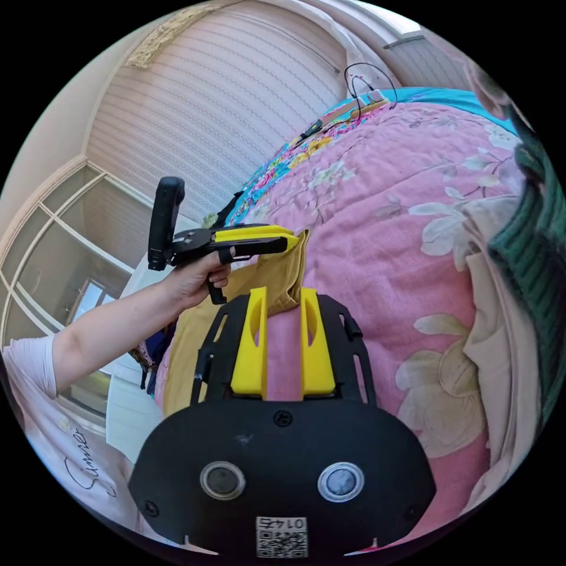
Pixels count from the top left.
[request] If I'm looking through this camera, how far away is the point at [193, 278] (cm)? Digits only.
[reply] 20.4
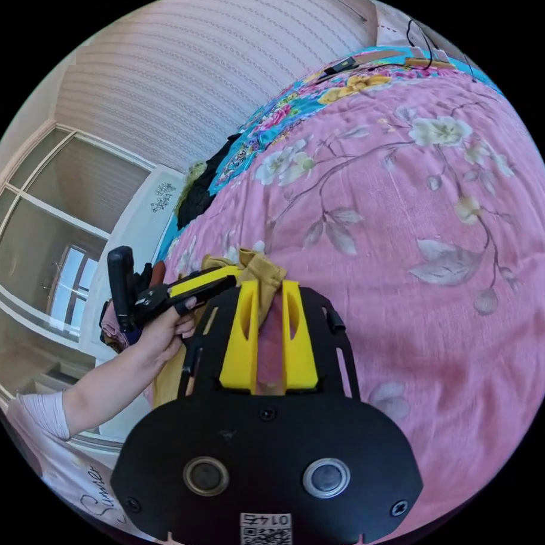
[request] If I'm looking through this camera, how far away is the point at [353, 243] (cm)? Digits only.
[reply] 13.0
